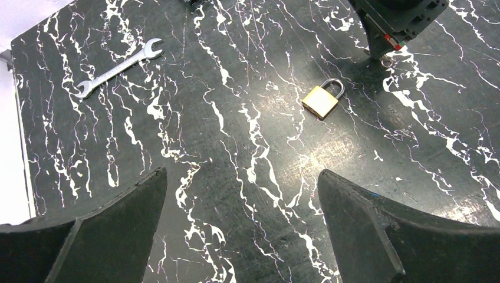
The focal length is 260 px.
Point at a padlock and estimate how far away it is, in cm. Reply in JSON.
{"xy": [320, 101], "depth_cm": 33.3}
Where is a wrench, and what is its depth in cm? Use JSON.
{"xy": [146, 53], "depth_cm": 44.0}
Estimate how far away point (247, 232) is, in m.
0.326
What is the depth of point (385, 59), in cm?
34.0
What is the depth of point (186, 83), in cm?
40.9
